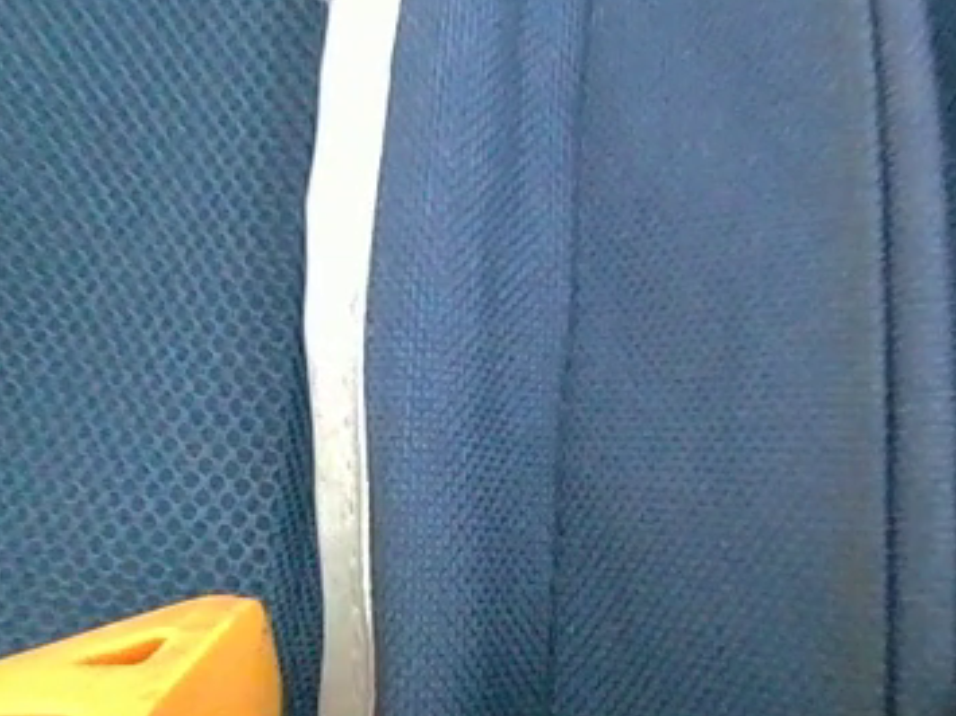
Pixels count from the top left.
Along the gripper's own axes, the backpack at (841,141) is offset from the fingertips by 0.020 m right, 0.037 m up and 0.028 m forward.
